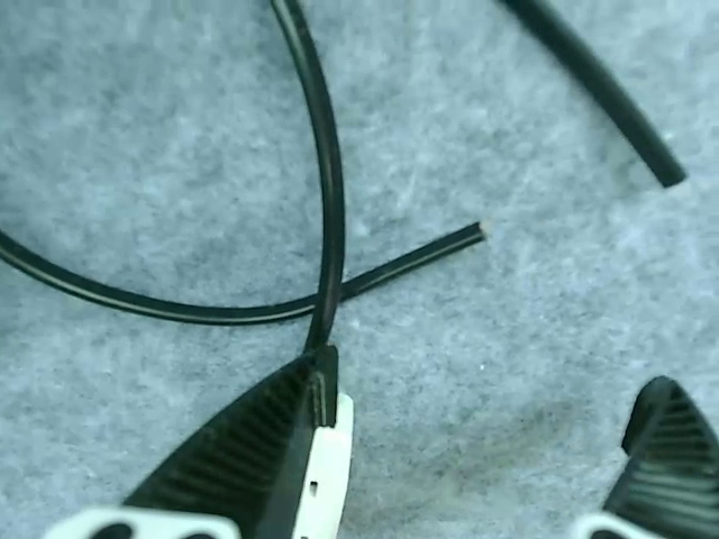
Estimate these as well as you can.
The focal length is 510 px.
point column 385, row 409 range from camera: 143 mm
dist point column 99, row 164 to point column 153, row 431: 78 mm
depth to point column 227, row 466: 85 mm
